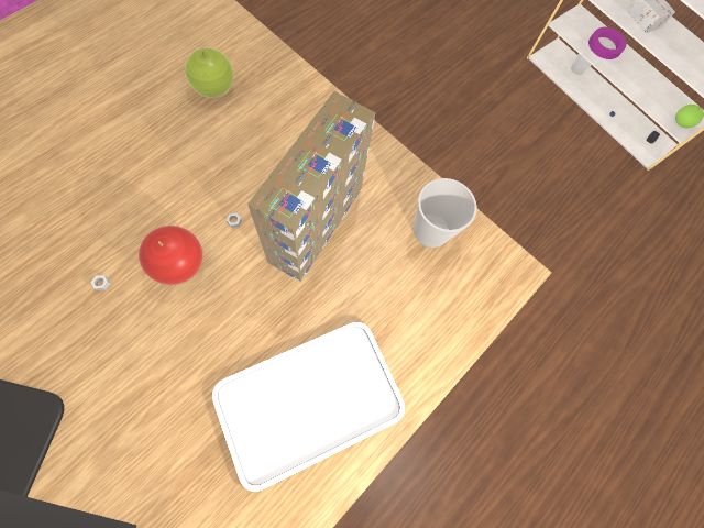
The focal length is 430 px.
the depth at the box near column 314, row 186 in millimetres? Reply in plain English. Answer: 473 mm from the camera.
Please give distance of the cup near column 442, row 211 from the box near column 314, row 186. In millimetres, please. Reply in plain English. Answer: roughly 270 mm
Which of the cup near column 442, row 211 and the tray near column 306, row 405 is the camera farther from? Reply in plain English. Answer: The cup is deeper.
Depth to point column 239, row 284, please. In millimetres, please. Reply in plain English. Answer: Its depth is about 627 mm.
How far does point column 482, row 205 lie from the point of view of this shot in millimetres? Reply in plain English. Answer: 1388 mm or so.
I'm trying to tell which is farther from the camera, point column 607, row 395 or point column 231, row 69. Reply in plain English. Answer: Probably point column 607, row 395.
